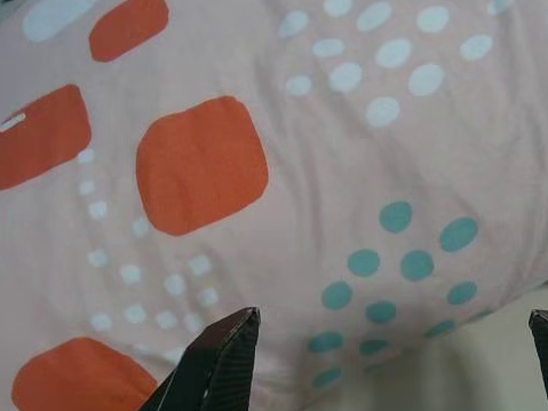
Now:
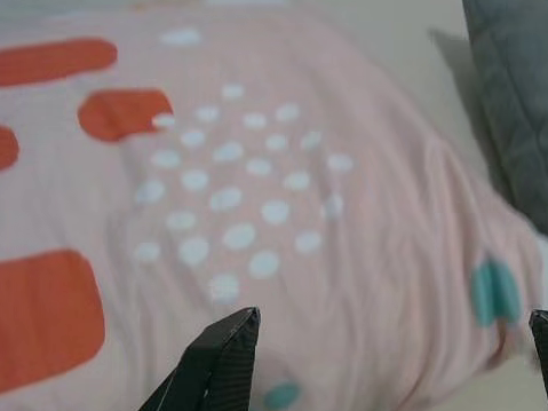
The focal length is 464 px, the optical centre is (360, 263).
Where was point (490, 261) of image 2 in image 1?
out of view
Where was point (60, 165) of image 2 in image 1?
[206, 16]
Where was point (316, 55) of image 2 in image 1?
out of view
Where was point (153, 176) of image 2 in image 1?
[295, 8]
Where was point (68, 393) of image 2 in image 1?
[242, 232]
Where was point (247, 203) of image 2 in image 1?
[399, 16]
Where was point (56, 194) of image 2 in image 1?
[206, 44]
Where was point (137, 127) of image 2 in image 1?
out of view
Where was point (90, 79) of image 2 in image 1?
out of view
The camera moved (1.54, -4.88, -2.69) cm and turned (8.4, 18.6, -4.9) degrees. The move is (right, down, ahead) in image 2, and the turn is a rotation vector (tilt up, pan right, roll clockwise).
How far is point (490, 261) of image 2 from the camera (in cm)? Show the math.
Same point in image 1: out of view, so can't triangulate
Depth ≈ 25.0 cm
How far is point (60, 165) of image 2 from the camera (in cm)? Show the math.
Same point in image 1: (206, 16)
Lens distortion: small
With the camera's turn undone = (206, 16) rotated by (-8.4, -18.6, 4.9) degrees = (54, 45)
Disparity in y = 45 - 165 = -120 px
Pixels from centre = 45 - 263 = -218 px
Depth = (focal length · move down - pixels from centre · move ahead) / disparity = (464 · (-4.88) - (-218) · (-2.69)) / (-120) = (-2264.32 - 586.42) / (-120) = -2850.74 / (-120) = 23.8 cm
